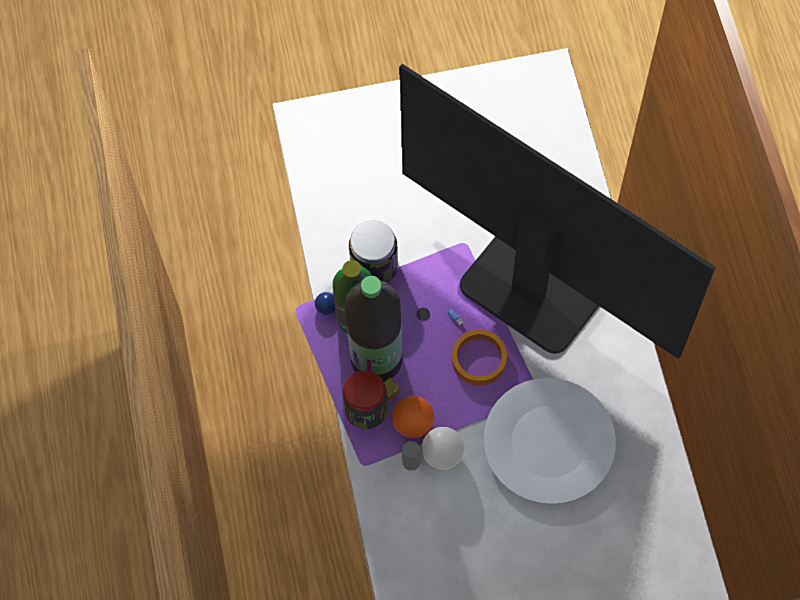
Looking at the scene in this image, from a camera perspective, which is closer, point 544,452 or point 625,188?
point 544,452

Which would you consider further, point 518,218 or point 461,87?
point 461,87

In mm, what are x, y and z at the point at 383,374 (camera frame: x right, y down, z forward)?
(-28, 124, 2725)

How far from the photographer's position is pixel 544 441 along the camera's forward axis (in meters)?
2.71

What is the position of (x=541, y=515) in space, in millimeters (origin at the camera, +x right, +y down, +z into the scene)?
(231, 352, 2664)

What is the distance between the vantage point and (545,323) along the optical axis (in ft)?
9.14

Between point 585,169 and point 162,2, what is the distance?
1599mm

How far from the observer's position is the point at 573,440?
2708 mm

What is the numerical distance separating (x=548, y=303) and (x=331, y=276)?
379 mm

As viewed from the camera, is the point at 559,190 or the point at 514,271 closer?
the point at 559,190

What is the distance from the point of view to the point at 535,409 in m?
2.73

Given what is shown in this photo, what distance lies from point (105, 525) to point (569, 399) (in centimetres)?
129.7

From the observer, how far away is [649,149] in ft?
10.83

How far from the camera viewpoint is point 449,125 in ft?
8.28

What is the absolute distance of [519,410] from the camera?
8.945 feet

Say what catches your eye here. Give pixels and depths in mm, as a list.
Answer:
- jar (365, 400): 2638 mm

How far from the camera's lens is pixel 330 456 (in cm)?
363.0

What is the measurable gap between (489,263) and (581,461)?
0.39 metres
